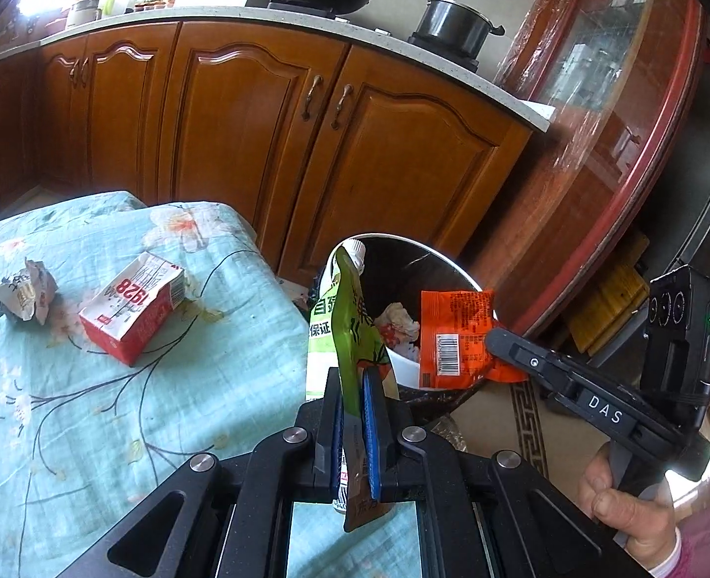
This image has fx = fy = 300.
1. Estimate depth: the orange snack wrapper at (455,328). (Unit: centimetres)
approx. 19.4 centimeters
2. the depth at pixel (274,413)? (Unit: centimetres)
approx. 18.5 centimeters
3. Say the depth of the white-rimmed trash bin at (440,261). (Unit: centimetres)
approx. 38.0 centimeters
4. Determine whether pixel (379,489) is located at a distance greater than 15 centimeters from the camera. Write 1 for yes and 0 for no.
0
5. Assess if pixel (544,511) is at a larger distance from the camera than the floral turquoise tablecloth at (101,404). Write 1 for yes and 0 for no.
0
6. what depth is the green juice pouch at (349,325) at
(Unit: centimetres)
approx. 11.9 centimeters
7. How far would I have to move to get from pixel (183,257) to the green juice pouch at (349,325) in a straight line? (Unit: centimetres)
approx. 21.6 centimeters
